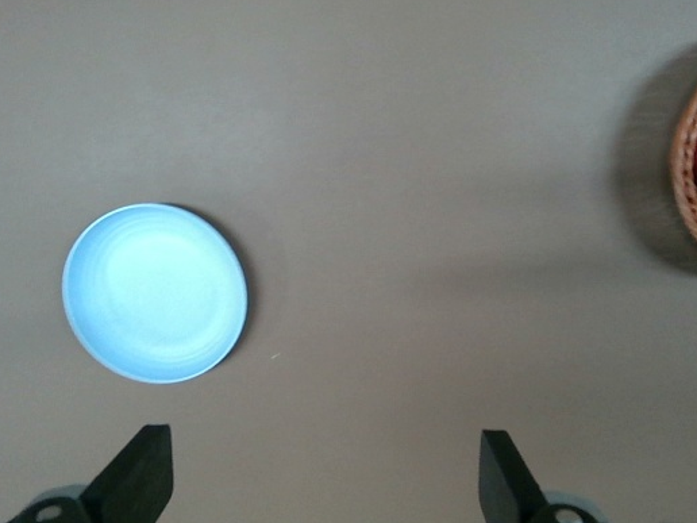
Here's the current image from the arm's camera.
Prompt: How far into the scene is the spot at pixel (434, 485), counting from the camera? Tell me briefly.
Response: 24.5 inches, roughly.

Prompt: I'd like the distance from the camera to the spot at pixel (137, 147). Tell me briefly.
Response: Close to 22.2 inches.

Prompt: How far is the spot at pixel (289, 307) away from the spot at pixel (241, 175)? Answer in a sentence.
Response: They're about 6.1 inches apart.

